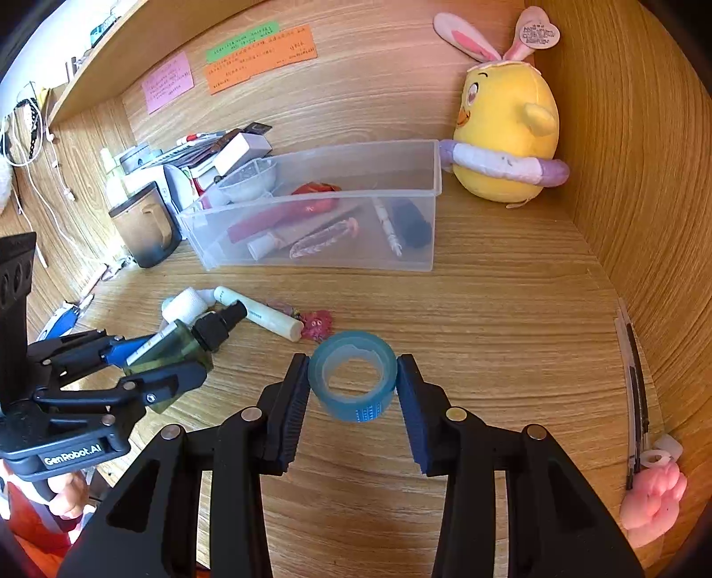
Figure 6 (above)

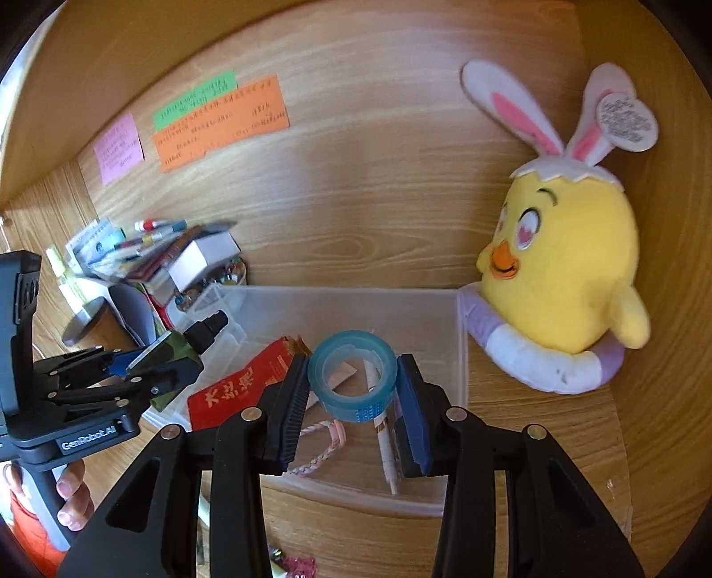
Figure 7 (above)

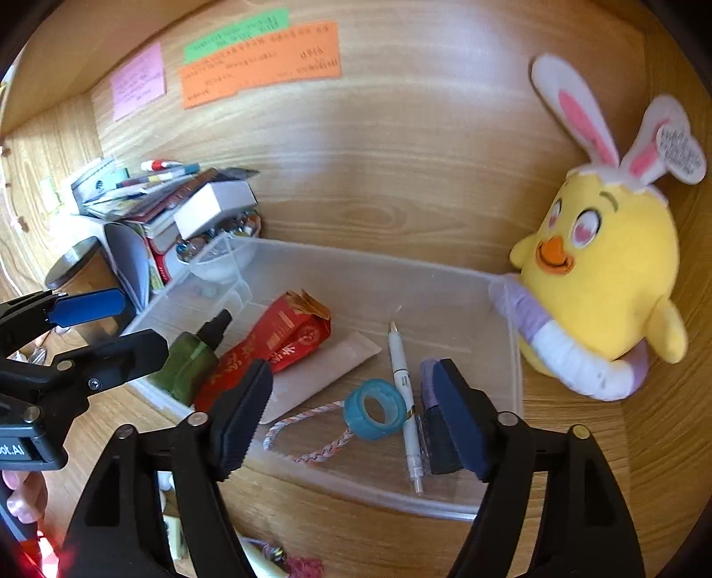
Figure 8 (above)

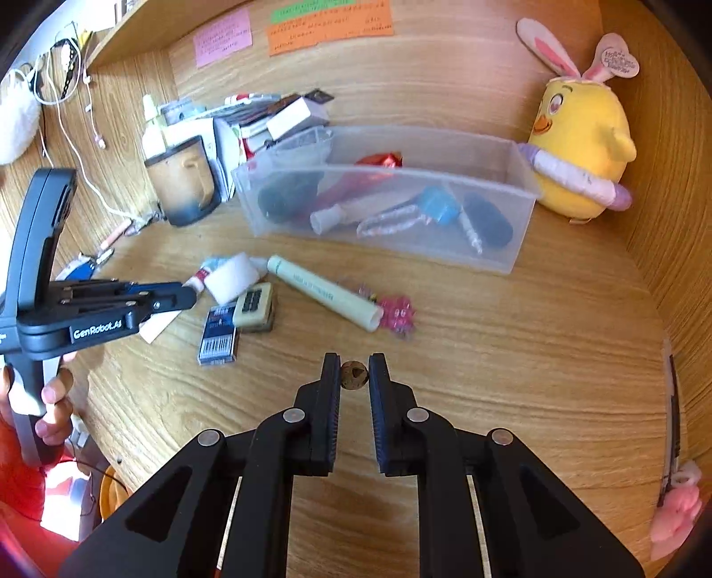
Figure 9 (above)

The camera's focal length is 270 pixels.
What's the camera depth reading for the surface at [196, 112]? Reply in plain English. Its depth is about 0.399 meters.
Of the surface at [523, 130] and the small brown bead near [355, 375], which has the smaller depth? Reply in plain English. The small brown bead near [355, 375].
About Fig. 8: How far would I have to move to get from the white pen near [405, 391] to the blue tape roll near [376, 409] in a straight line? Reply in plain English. Best guess: 0.027 meters.
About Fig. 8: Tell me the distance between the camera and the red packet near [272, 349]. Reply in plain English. Its depth is about 0.190 meters.
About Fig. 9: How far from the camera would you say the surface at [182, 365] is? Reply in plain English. Somewhere near 0.169 meters.
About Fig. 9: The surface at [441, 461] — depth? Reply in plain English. Somewhere near 0.056 meters.
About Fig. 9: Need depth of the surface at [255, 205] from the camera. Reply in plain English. Around 0.248 meters.
